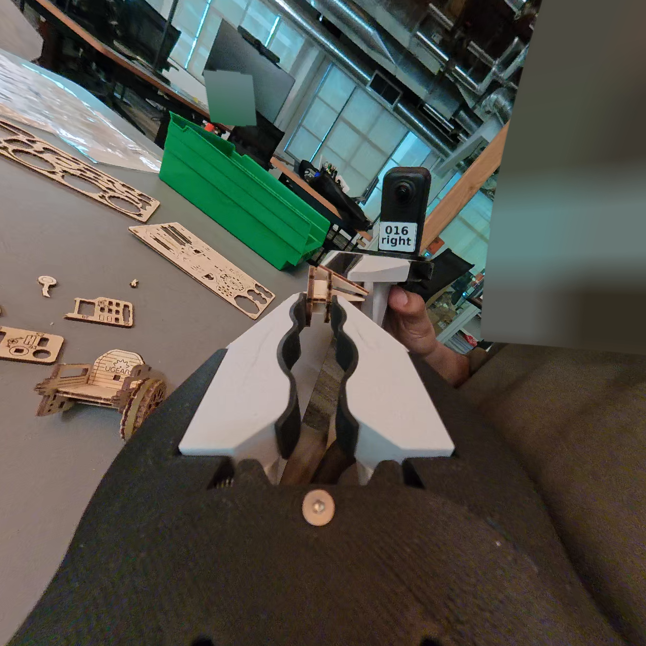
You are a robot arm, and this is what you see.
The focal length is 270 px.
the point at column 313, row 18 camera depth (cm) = 494
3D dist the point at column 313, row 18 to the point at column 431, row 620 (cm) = 744
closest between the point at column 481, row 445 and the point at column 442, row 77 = point at column 481, row 445
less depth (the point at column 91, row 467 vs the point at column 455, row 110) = point at column 91, row 467
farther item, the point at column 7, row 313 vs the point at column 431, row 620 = point at column 7, row 313
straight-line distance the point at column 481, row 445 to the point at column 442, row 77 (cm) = 548
